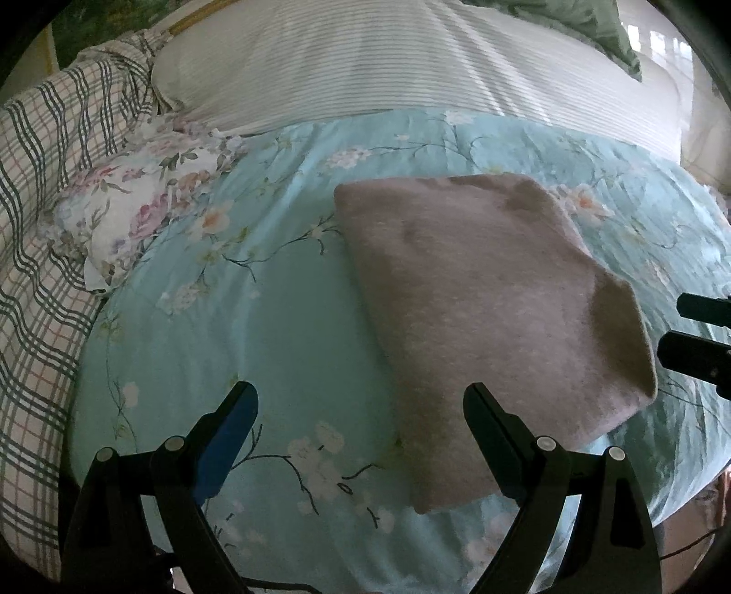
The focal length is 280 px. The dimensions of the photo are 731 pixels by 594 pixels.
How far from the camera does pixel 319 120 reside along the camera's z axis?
49.5 cm

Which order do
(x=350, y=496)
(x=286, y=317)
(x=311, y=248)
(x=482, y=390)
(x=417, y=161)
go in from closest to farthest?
(x=482, y=390) < (x=350, y=496) < (x=286, y=317) < (x=311, y=248) < (x=417, y=161)

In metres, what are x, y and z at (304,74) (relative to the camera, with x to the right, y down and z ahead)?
(-0.107, -0.465, 0.413)

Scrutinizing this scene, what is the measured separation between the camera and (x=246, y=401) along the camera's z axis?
0.104 metres

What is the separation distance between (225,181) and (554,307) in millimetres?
539

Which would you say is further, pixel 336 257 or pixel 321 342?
pixel 336 257

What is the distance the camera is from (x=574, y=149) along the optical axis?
0.351 m

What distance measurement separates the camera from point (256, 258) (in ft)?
1.062

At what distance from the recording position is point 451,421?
15.5cm

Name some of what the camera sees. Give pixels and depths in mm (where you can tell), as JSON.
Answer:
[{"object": "folded pink garment", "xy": [484, 329], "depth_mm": 180}, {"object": "plaid quilt", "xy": [50, 182]}, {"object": "white floral pillow", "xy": [133, 219], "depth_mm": 368}]

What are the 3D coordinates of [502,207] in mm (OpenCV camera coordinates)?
(152, -105, 256)

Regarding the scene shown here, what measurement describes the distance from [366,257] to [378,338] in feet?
0.247

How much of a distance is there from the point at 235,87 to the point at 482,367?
0.671 metres

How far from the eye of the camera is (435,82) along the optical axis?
0.406 meters

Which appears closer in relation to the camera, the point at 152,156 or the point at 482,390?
the point at 482,390

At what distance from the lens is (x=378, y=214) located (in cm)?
26.6

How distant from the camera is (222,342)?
0.260m

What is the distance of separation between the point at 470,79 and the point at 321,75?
0.295m
